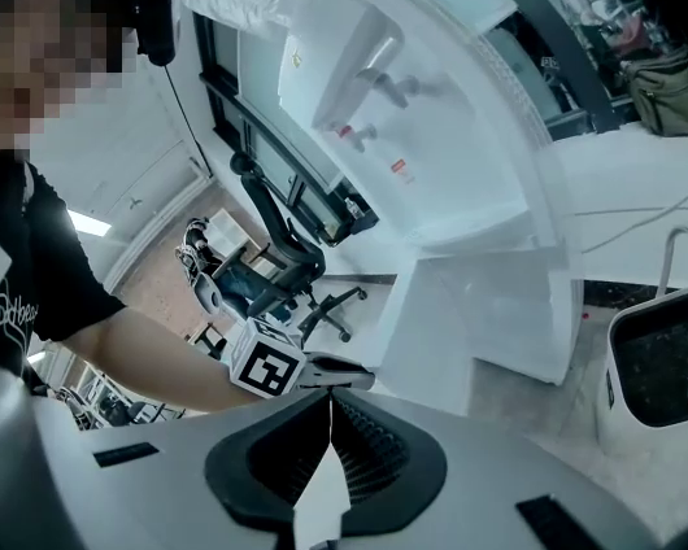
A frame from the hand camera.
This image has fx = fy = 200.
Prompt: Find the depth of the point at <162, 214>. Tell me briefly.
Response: Approximately 2.50 meters.

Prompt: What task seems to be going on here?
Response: Handling a thin white item near a water dispenser

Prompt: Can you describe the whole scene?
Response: This is a tilted wide-angle view of an indoor room, with a gripper along the bottom edge and a tall white appliance with taps above it. A person in a dark short-sleeved top is at the left, with an arm reaching in near a cube printed with a black-and-white marker. A black office chair stands in the background, and an open bin is at the right.

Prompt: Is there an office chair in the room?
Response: Yes, a black one

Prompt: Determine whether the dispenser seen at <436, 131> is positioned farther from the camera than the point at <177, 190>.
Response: No.

